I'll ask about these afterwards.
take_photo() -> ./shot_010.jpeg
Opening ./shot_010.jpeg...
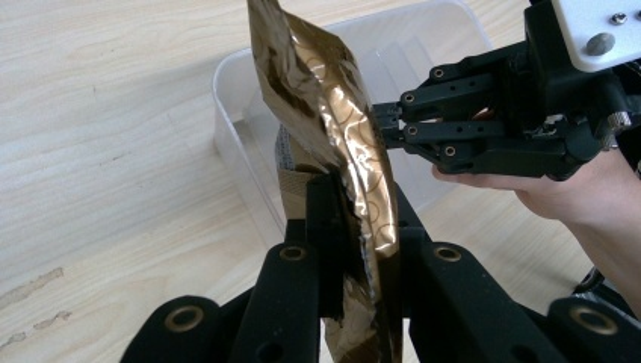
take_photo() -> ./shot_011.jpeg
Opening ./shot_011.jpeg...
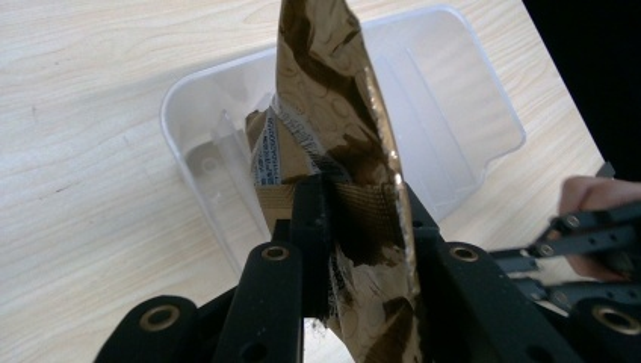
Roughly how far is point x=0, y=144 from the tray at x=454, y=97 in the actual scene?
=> 325 mm
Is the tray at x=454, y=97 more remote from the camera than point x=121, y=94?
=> yes
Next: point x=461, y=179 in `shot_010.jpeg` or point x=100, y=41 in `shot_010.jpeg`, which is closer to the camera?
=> point x=461, y=179 in `shot_010.jpeg`
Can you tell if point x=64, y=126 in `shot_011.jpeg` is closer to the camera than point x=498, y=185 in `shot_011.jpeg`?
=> yes
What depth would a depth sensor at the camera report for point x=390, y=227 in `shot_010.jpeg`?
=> 74 mm
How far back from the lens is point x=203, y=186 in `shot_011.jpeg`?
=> 234 mm
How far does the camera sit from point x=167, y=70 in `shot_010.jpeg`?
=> 257 mm
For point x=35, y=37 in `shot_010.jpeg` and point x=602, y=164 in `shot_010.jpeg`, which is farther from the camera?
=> point x=35, y=37 in `shot_010.jpeg`
